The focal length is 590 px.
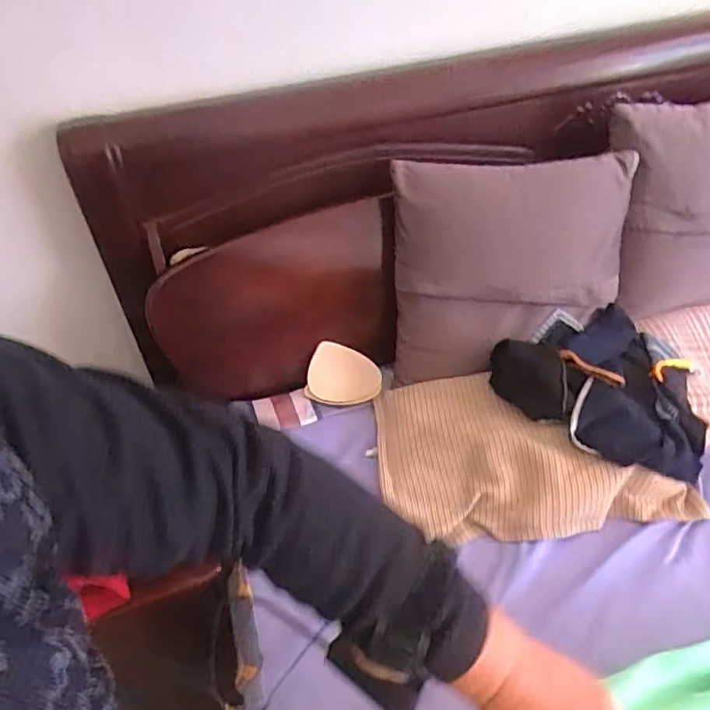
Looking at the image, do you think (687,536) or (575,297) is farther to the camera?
(575,297)

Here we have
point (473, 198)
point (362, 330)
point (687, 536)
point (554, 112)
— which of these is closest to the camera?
point (687, 536)

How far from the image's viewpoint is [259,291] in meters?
1.51

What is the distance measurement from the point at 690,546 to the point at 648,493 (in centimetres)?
9.0

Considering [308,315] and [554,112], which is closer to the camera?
[554,112]

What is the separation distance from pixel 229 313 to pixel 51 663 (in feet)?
4.44

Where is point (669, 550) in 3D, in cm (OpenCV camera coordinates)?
(44.6, 27.6, 83.9)

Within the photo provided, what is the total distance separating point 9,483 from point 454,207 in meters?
0.93

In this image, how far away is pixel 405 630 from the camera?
14.86 inches

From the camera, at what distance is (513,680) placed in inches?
14.79

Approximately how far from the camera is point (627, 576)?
806 millimetres

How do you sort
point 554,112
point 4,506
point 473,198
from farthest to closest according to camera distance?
point 554,112 > point 473,198 > point 4,506

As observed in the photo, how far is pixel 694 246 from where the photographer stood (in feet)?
3.65

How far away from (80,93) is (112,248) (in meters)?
0.32

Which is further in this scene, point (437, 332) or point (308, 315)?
point (308, 315)

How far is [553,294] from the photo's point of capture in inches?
41.66

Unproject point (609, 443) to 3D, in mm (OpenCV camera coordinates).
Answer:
(379, 132, 884)

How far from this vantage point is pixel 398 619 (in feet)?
1.24

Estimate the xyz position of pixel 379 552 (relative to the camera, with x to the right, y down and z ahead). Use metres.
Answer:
(0.016, 0.129, 0.387)

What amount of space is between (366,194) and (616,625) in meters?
0.80

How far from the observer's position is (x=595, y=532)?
85.7 cm

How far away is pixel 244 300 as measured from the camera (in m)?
1.54

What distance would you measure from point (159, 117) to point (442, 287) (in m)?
0.58
